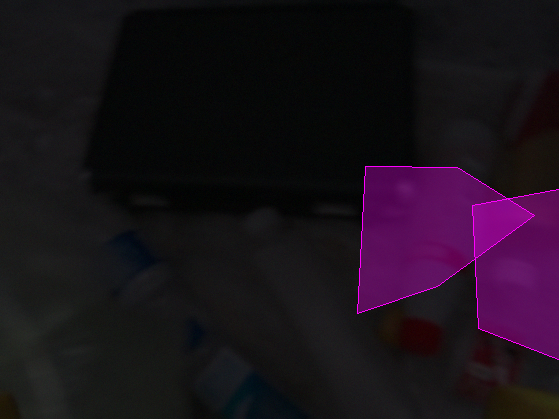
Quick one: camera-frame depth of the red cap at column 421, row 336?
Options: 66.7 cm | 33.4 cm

33.4 cm

